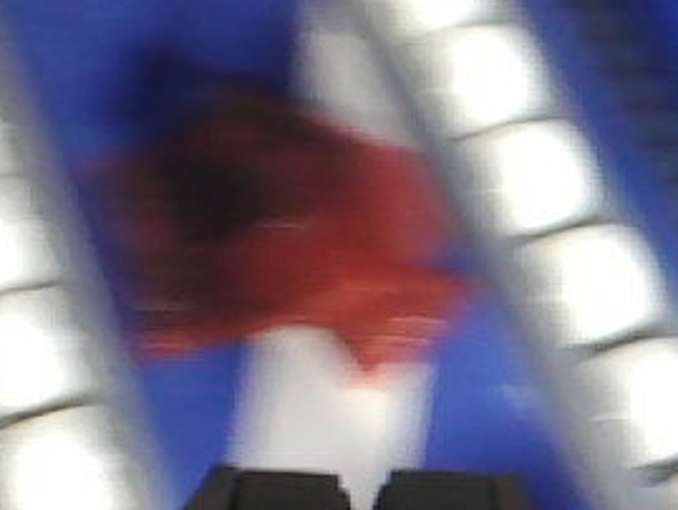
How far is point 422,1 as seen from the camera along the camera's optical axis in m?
0.379

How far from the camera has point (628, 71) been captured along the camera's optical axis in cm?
101.3

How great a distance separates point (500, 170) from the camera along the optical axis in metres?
0.345

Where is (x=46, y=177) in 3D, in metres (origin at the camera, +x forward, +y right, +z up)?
(0.350, -0.082, 0.022)

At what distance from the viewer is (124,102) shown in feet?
3.131

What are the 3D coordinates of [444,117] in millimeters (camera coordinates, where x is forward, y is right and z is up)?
(357, 30, 39)

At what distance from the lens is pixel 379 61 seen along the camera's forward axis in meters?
0.374

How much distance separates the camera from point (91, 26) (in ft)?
3.019

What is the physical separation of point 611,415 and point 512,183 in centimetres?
7.1

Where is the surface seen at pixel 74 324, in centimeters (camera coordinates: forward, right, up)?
(31.4, -6.7, -1.8)

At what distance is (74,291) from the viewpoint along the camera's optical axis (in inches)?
12.73

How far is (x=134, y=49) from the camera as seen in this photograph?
0.941 metres

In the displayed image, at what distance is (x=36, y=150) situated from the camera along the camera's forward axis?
13.97 inches
